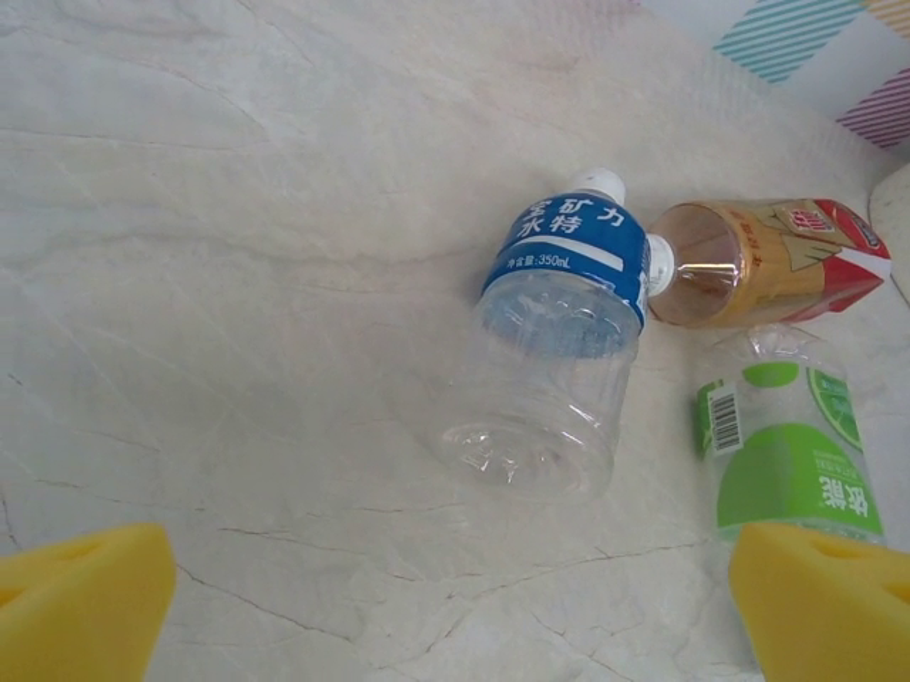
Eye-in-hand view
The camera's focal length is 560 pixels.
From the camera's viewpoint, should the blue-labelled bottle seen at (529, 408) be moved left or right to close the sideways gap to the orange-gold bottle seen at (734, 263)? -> right
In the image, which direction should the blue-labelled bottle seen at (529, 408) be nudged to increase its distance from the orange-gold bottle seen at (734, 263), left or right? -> left
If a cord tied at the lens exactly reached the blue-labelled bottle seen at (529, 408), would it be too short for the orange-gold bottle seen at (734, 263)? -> yes
